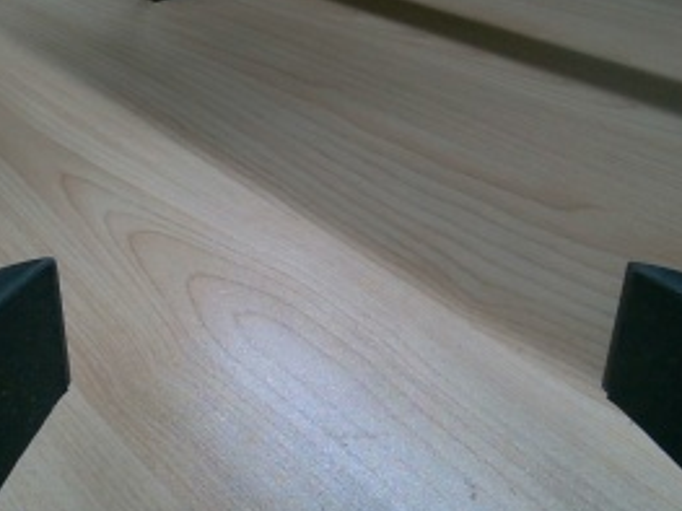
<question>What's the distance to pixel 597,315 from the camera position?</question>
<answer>0.26 m</answer>
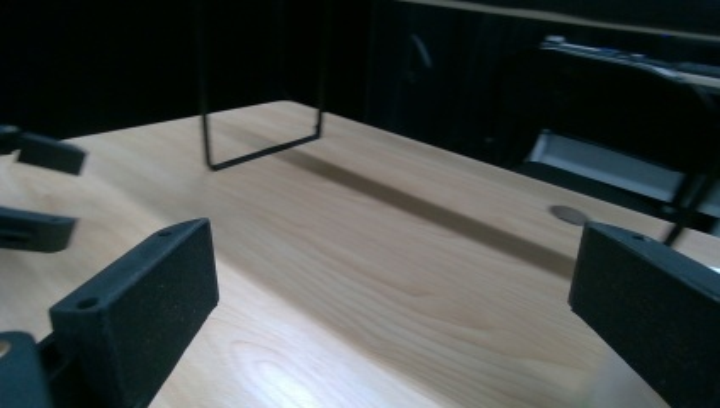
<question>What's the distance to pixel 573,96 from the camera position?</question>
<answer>0.74 m</answer>
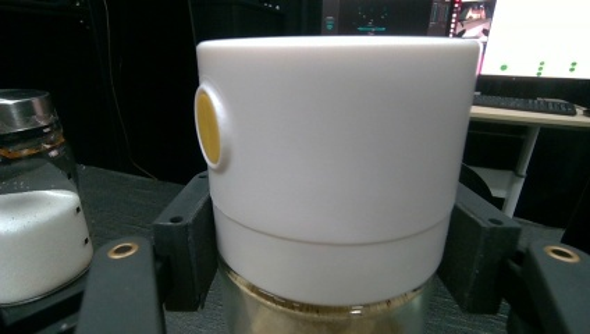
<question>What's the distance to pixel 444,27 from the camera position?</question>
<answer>1.64 m</answer>
